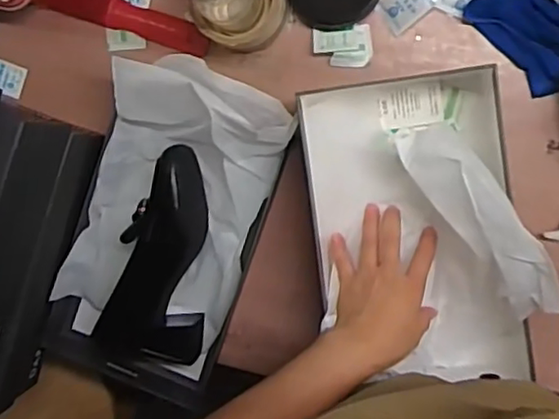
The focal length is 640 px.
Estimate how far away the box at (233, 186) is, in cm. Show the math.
Edges: (205, 63), (100, 373)
Real size ≈ 33.1 cm
Size in the image = √((205 − 100)² + (373 − 63)²) = 327 px
Depth = focal length × real size / size in the image = 640 × 33.1 / 327 = 64.8 cm
